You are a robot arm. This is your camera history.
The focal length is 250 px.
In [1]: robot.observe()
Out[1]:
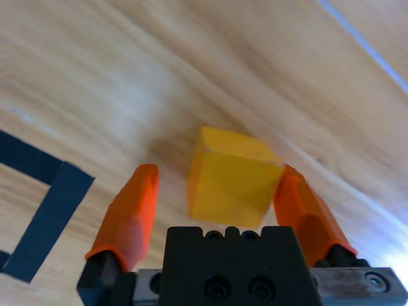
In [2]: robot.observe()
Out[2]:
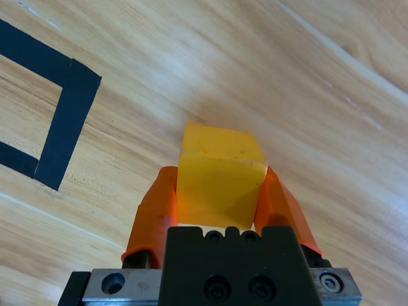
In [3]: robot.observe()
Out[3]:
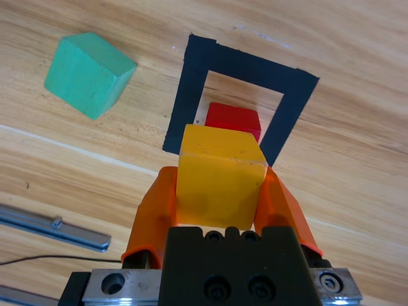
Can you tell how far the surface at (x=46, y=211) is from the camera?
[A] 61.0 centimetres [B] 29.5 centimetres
B
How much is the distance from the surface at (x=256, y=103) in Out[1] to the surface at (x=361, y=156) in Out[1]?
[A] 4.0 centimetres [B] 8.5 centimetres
B
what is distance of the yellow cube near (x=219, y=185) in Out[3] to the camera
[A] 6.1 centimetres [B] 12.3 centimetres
B
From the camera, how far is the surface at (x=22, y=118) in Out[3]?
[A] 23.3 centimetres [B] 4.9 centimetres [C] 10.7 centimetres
A
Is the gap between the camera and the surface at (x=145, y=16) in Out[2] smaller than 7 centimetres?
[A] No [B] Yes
A
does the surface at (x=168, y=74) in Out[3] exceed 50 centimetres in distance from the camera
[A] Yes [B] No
B
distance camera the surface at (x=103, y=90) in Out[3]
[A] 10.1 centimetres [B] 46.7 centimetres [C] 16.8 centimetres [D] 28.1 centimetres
C
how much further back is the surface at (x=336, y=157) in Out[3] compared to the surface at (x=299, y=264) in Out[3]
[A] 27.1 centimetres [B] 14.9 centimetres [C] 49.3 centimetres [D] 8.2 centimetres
B
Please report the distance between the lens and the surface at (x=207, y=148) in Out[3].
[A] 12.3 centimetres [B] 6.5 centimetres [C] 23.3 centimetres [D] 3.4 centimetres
A
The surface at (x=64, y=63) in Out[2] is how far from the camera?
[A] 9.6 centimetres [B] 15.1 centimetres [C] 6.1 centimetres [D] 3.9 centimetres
B
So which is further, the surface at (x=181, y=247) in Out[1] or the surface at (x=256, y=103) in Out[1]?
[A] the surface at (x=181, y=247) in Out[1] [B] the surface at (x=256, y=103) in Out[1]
B
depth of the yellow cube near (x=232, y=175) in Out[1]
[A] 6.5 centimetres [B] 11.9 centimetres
B
